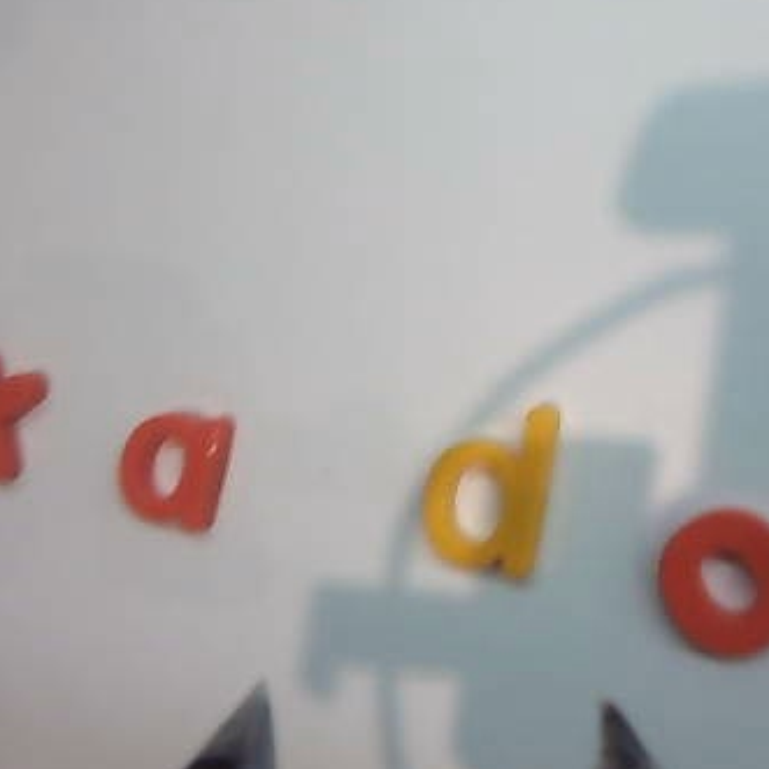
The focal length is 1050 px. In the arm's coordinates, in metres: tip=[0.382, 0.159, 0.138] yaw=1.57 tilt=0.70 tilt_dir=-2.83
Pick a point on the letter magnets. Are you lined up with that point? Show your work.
Letter magnets: at (493, 491)
Spot straight below the gripper: (624, 578)
Gap right in the image ≈ -0.025 m
Gap up in the image ≈ 0.015 m
Image right, in the arm's axes = (cos(yaw), sin(yaw)) = (cos(1.57), sin(1.57)) = (0.001, 1.000)
Image up, in the arm's axes = (-sin(yaw), cos(yaw)) = (-1.000, 0.001)
Move = gap right × image right + gap up × image up = -0.025 × (0.001, 1.000) + 0.015 × (-1.000, 0.001) = (-0.015, -0.025) m
Target = tip + move = (0.382, 0.159) + (-0.015, -0.025) = (0.367, 0.134) m
Distance to move = √((-0.015)² + (-0.025)²) = 0.029 m
Lined up (within 0.02 m)? 0.029 ≥ 0.02, so no
